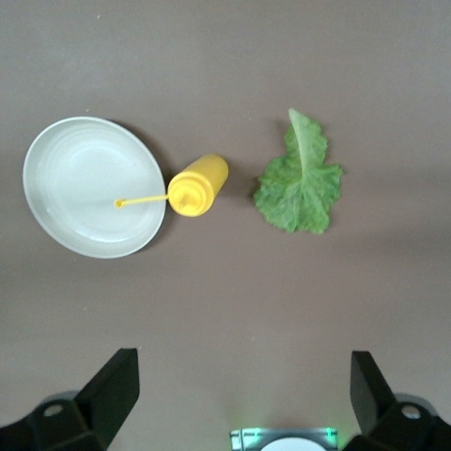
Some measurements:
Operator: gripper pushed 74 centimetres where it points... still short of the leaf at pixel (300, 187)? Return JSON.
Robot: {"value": false}
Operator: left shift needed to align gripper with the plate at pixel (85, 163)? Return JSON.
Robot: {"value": true}
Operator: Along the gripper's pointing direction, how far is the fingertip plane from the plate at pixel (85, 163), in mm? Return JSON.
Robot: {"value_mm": 358}
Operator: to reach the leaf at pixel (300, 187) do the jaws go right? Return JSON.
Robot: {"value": true}
